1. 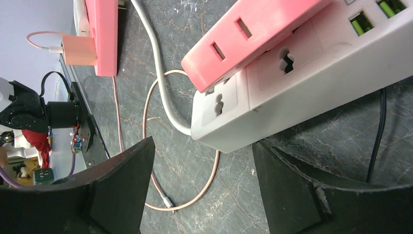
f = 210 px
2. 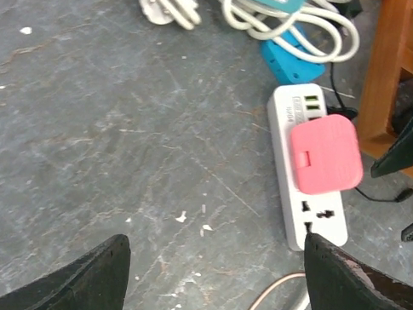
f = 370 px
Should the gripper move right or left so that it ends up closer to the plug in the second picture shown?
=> right
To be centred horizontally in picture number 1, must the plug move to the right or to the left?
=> right
